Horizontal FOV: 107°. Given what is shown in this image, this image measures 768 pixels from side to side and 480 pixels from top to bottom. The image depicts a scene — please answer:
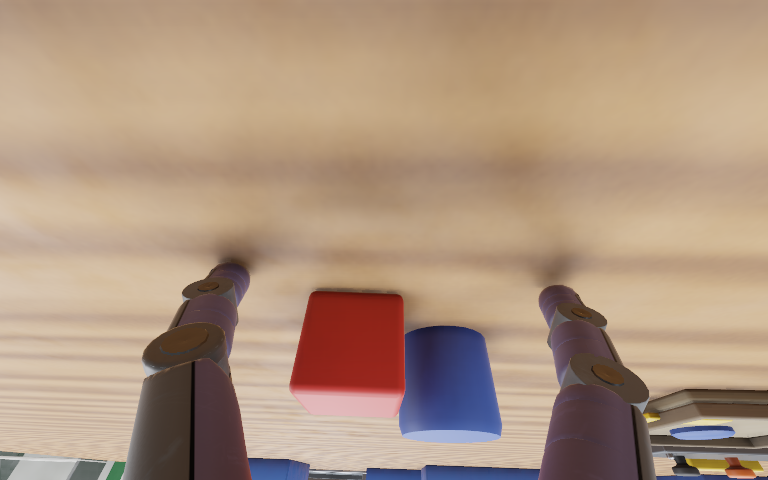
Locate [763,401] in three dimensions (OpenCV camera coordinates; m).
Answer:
(0.339, 0.144, 0.256)

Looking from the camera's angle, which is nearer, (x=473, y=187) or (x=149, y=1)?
(x=149, y=1)

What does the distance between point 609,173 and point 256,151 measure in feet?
0.366

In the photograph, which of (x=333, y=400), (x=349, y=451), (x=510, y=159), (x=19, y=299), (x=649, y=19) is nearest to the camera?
(x=649, y=19)

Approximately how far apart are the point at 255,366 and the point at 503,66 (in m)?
0.283

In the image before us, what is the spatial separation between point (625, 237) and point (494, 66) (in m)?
0.092

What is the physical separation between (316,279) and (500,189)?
9.5cm

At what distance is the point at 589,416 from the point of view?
2.55 inches

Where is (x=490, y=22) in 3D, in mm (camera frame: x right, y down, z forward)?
(23, -48, 63)

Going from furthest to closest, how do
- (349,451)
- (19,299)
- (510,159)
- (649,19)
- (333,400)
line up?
(349,451) > (19,299) > (333,400) > (510,159) > (649,19)

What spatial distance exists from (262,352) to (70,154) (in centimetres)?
18.0

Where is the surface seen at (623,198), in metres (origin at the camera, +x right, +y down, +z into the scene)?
(0.083, -0.014, 0.099)

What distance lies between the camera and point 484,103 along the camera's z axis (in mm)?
76

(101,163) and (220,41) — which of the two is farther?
(101,163)

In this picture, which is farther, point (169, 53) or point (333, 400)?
point (333, 400)

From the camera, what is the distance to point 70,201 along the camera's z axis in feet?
0.355

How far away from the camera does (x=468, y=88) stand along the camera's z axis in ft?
0.240

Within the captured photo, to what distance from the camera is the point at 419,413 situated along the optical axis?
0.155m

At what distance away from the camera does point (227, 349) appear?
0.298 feet

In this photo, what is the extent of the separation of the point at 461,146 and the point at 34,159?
138mm

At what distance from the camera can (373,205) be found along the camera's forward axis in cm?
10.5

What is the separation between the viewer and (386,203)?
10.4 centimetres

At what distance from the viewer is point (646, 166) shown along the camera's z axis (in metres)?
0.089
